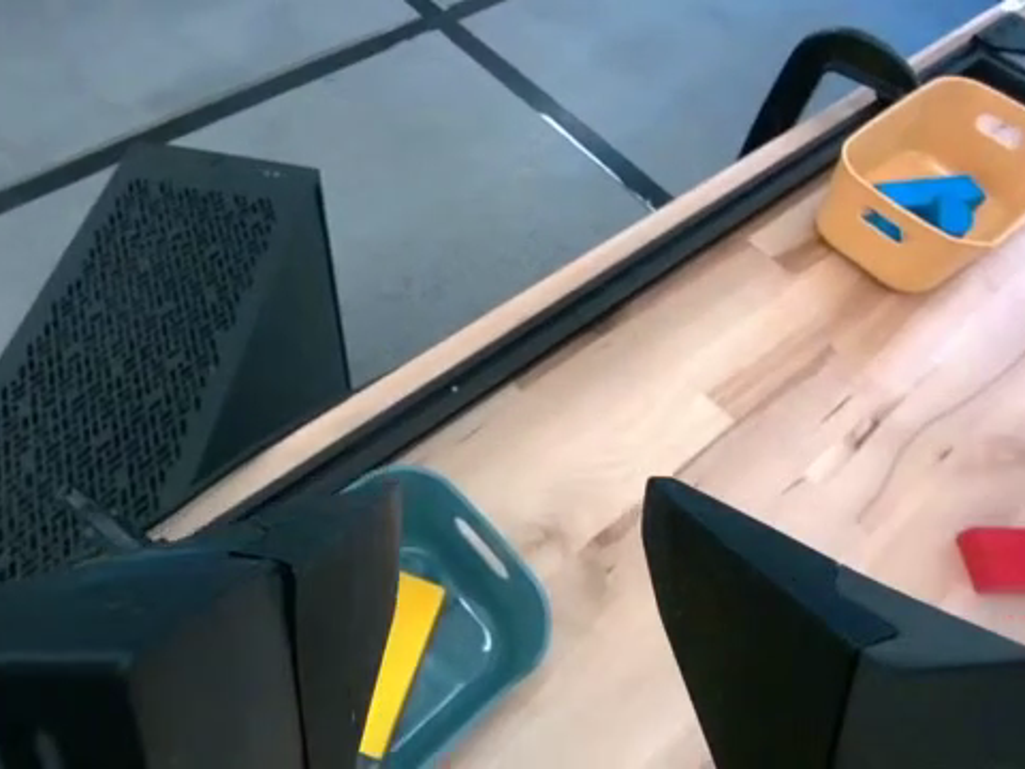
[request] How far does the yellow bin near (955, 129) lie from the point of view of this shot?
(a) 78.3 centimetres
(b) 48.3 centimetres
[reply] b
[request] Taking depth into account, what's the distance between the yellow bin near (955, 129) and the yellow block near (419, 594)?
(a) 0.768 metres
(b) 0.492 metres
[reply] b
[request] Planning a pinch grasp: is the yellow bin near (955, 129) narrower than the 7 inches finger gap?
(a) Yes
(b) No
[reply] a
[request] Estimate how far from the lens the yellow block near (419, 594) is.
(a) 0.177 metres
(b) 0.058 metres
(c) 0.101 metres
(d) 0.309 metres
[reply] d
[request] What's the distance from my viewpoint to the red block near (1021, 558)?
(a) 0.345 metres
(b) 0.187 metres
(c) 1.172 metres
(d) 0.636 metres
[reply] a
